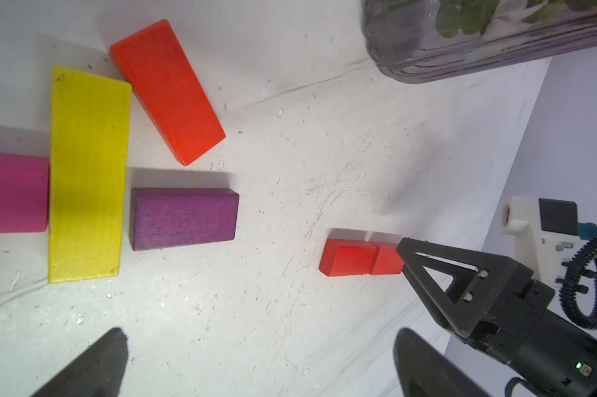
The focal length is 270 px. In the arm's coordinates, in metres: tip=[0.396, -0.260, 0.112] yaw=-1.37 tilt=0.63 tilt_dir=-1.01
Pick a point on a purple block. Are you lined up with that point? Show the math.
Purple block: at (178, 217)
Going straight down, the gripper lands at: (183, 245)
Gap right in the image ≈ -0.006 m
Gap up in the image ≈ 0.023 m
Image right, in the arm's axes = (cos(yaw), sin(yaw)) = (cos(-1.37), sin(-1.37)) = (0.199, -0.980)
Image up, in the arm's axes = (-sin(yaw), cos(yaw)) = (0.980, 0.199)
Move = gap right * image right + gap up * image up = -0.006 * (0.199, -0.980) + 0.023 * (0.980, 0.199) = (0.021, 0.010) m
New position = tip + move = (0.396, -0.260) + (0.021, 0.010) = (0.417, -0.250) m
Length of the move = sqrt(0.021^2 + 0.010^2) = 0.023 m
Lined up (within 0.02 m)? 0.023 >= 0.02, so no
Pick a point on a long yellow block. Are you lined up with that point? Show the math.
Long yellow block: at (90, 99)
Going straight down, the gripper lands at: (183, 245)
Gap right in the image ≈ -0.038 m
Gap up in the image ≈ 0.080 m
Image right, in the arm's axes = (cos(yaw), sin(yaw)) = (cos(-1.37), sin(-1.37)) = (0.199, -0.980)
Image up, in the arm's axes = (-sin(yaw), cos(yaw)) = (0.980, 0.199)
Move = gap right * image right + gap up * image up = -0.038 * (0.199, -0.980) + 0.080 * (0.980, 0.199) = (0.071, 0.053) m
New position = tip + move = (0.396, -0.260) + (0.071, 0.053) = (0.467, -0.207) m
Length of the move = sqrt(0.071^2 + 0.053^2) = 0.089 m
Lined up (within 0.02 m)? 0.089 >= 0.02, so no
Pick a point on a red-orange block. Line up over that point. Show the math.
Red-orange block: at (148, 56)
Going straight down, the gripper lands at: (183, 245)
Gap right in the image ≈ -0.013 m
Gap up in the image ≈ 0.098 m
Image right, in the arm's axes = (cos(yaw), sin(yaw)) = (cos(-1.37), sin(-1.37)) = (0.199, -0.980)
Image up, in the arm's axes = (-sin(yaw), cos(yaw)) = (0.980, 0.199)
Move = gap right * image right + gap up * image up = -0.013 * (0.199, -0.980) + 0.098 * (0.980, 0.199) = (0.093, 0.032) m
New position = tip + move = (0.396, -0.260) + (0.093, 0.032) = (0.489, -0.228) m
Length of the move = sqrt(0.093^2 + 0.032^2) = 0.098 m
Lined up already (within 0.02 m)? 0.098 >= 0.02, so no
